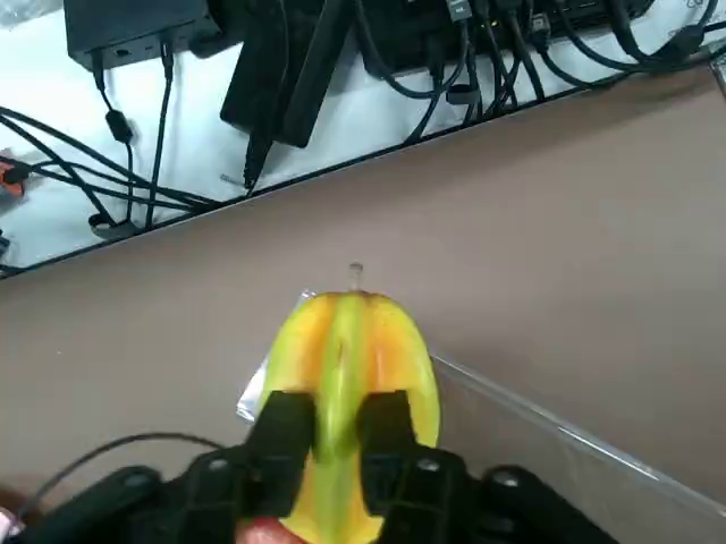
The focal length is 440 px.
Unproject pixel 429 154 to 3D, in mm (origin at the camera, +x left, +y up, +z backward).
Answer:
(-56, 109, -391)

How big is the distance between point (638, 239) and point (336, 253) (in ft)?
0.831

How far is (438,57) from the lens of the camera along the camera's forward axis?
0.370 metres

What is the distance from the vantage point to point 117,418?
0.379m

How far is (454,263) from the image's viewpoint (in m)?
0.373

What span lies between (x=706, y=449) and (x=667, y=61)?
1.033 feet

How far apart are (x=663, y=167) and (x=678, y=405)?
196 millimetres

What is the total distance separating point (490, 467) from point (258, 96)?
1.187 ft

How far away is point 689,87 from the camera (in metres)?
0.378

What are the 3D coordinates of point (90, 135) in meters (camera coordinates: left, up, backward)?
(0.277, 0.142, -0.436)

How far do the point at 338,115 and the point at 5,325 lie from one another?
368mm

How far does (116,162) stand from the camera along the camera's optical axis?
42.9 centimetres

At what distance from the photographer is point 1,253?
0.422m

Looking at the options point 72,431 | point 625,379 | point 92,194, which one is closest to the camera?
point 625,379

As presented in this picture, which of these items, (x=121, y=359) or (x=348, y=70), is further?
(x=348, y=70)

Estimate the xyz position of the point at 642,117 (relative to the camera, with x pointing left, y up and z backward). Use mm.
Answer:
(-240, 139, -378)

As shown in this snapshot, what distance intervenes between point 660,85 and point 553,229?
162 mm

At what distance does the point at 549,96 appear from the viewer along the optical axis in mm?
391

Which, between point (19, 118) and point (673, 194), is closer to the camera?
point (673, 194)

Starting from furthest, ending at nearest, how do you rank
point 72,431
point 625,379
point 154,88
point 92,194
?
point 154,88, point 92,194, point 72,431, point 625,379

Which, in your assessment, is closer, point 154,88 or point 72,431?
point 72,431

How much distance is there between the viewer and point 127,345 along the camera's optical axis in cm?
38.9

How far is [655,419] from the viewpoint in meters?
0.339
